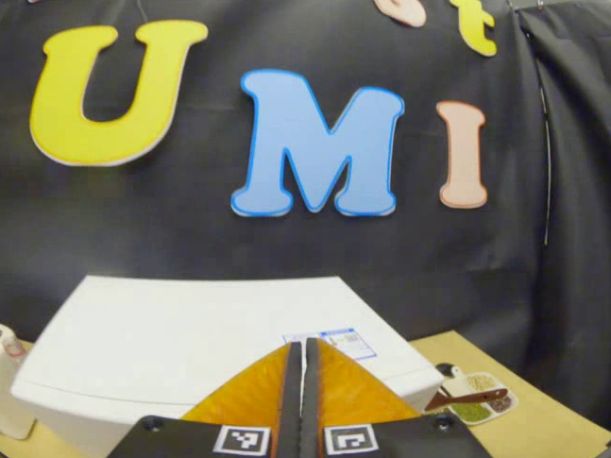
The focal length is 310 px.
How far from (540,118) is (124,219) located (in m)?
1.17

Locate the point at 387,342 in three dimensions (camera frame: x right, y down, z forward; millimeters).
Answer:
(93, 147, 314)

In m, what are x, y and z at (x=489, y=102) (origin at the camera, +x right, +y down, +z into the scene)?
(0.526, -0.396, 0.668)

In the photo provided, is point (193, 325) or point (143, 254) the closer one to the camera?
point (193, 325)

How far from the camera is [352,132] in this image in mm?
573

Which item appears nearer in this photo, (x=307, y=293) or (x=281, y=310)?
(x=281, y=310)

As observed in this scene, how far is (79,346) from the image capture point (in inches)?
8.89

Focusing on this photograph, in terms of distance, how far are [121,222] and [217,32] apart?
0.44 metres

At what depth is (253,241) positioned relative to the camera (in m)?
0.56

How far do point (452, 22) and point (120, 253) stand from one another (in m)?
1.05

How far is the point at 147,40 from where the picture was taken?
400 mm

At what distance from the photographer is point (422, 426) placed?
6.7cm

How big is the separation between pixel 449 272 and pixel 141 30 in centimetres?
93.0

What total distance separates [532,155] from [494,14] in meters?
0.59

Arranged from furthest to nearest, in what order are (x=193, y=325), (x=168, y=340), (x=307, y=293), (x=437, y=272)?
(x=437, y=272), (x=307, y=293), (x=193, y=325), (x=168, y=340)

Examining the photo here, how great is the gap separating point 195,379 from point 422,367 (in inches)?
8.71

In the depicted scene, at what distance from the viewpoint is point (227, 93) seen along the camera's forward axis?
1.582 ft

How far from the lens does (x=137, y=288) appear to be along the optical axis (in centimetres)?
37.9

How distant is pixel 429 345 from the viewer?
0.67 meters

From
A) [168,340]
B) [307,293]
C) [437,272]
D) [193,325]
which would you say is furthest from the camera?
[437,272]

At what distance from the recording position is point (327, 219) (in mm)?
594

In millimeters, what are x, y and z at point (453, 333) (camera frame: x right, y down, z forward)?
(405, 332, 714)

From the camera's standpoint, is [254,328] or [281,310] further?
[281,310]
